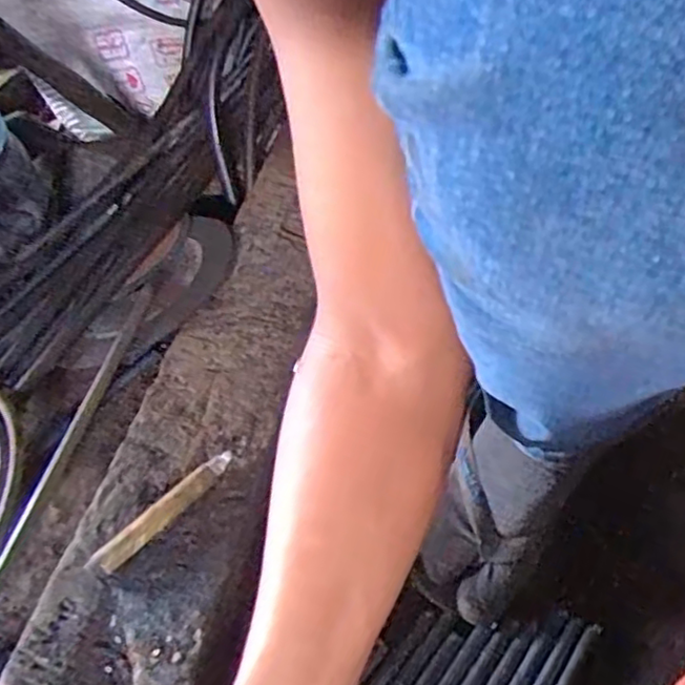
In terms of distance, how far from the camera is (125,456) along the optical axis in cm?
52.2

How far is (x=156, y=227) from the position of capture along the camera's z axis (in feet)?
2.430

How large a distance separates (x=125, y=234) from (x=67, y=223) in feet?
0.195

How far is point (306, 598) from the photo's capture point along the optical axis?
320 mm

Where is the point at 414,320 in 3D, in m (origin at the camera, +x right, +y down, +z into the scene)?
(0.033, -0.010, 0.313)

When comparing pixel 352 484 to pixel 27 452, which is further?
pixel 27 452

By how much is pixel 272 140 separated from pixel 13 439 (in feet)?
1.570

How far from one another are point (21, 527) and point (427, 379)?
35.8cm

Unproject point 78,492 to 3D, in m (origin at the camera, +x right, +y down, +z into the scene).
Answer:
(-0.224, 0.127, 0.575)

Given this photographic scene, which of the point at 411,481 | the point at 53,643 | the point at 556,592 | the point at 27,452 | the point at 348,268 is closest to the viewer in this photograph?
the point at 348,268

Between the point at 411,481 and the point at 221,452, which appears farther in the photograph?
the point at 221,452

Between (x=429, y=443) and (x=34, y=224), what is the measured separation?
586 mm

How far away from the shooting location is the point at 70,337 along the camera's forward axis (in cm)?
65.1

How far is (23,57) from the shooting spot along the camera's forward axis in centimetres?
73.5

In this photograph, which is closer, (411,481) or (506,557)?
(411,481)

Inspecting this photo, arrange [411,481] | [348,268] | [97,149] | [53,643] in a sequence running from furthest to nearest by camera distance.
1. [97,149]
2. [53,643]
3. [411,481]
4. [348,268]

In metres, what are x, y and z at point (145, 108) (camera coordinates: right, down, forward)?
(-0.254, -0.301, 0.872)

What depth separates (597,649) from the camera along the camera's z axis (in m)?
0.464

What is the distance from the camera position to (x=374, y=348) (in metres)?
0.323

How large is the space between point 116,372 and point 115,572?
20.4 centimetres

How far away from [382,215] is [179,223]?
51.0cm

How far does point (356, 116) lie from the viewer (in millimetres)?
255

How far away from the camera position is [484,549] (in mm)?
479
